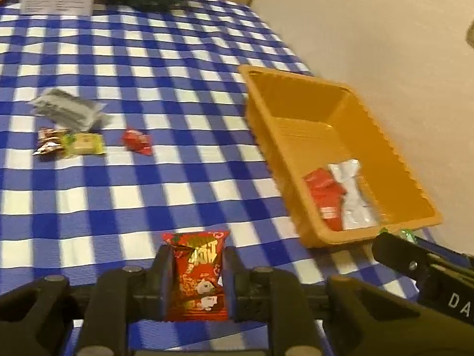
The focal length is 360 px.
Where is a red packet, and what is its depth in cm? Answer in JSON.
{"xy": [198, 275], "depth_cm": 13.6}
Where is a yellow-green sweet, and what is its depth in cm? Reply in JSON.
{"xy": [86, 144], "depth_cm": 37.1}
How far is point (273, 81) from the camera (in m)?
0.49
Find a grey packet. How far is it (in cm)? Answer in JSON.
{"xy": [66, 106], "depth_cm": 38.8}
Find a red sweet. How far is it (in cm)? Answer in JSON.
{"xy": [136, 141], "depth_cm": 39.2}
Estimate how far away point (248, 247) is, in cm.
35.2
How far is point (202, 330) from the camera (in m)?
0.28
